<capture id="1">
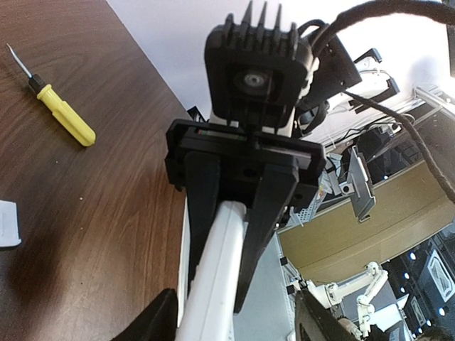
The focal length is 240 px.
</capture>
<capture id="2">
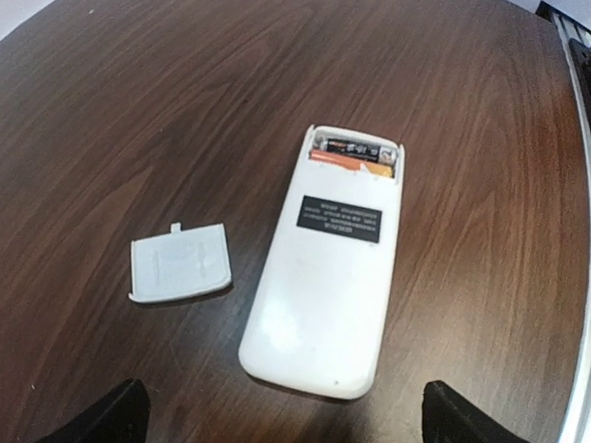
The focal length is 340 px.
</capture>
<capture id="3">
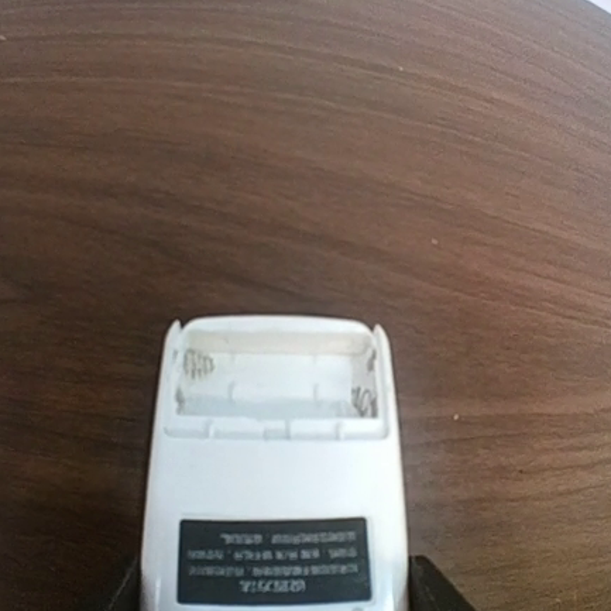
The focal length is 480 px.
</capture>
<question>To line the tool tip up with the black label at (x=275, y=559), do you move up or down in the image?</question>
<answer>Up</answer>
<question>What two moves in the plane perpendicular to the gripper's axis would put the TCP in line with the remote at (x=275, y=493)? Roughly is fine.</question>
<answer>Right: 0 cm, then up: 2 cm</answer>
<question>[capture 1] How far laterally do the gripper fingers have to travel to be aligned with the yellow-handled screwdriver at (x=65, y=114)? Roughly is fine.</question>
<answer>Left: 17 cm</answer>
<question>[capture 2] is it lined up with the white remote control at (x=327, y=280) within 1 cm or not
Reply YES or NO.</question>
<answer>NO</answer>
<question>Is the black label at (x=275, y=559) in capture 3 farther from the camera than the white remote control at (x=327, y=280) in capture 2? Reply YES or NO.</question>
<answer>NO</answer>
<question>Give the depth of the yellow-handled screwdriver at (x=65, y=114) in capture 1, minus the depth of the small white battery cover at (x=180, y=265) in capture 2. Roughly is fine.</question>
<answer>4 cm</answer>
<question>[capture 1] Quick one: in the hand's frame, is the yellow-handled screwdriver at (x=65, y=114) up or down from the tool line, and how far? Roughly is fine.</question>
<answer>Up: 6 cm</answer>
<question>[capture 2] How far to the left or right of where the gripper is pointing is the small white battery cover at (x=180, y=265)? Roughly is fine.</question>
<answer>Left: 5 cm</answer>
